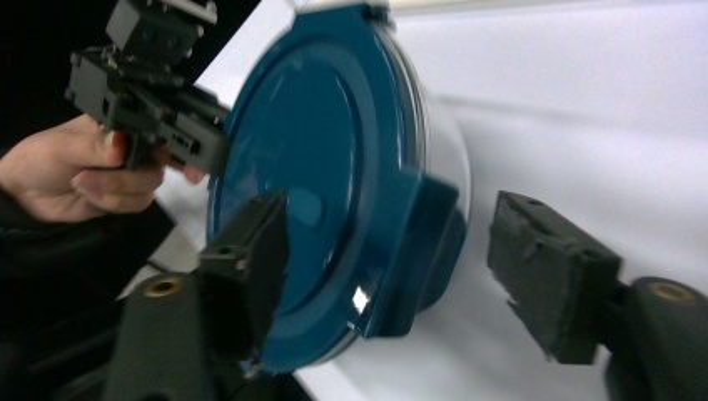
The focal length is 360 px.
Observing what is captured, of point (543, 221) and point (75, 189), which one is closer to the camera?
point (543, 221)

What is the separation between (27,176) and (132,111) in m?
0.13

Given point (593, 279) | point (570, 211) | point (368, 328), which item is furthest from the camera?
point (570, 211)

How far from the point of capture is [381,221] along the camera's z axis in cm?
11.1

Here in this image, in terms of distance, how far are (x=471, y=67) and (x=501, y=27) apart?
0.118 feet

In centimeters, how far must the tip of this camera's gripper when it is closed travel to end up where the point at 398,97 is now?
3.9

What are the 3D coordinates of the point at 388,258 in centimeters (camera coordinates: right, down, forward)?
(1.0, 1.7, 10.7)

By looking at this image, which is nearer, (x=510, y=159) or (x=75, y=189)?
(x=510, y=159)

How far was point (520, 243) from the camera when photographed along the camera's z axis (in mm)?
88

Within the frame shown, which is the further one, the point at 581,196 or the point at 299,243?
the point at 581,196

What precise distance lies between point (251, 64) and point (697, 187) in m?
0.46

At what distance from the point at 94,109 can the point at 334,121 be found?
0.17 meters

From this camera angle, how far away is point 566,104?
19.1 cm

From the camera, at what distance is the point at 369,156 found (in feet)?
0.40

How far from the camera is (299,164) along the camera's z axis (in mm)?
155

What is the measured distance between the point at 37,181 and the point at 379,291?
0.29 meters

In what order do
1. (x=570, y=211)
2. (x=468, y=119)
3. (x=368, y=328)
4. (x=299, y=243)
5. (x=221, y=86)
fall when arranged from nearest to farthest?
(x=368, y=328)
(x=299, y=243)
(x=570, y=211)
(x=468, y=119)
(x=221, y=86)

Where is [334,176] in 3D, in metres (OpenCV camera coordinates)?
(-0.007, -0.009, 0.135)

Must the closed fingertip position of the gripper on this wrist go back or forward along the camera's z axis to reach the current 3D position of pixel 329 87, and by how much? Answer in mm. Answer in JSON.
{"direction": "forward", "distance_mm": 34}

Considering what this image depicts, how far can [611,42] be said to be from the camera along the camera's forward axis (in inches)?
7.62

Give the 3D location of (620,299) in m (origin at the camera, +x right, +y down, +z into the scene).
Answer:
(0.051, 0.019, 0.069)

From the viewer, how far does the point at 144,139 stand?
0.775 ft

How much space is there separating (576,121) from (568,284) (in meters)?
0.14

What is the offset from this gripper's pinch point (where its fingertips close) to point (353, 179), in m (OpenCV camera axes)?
(-0.009, -0.014, 0.012)

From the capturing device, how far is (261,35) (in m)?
0.51

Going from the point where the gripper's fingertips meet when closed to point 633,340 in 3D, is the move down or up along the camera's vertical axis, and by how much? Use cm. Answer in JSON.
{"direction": "down", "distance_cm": 1.7}

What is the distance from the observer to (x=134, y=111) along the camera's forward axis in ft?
0.68
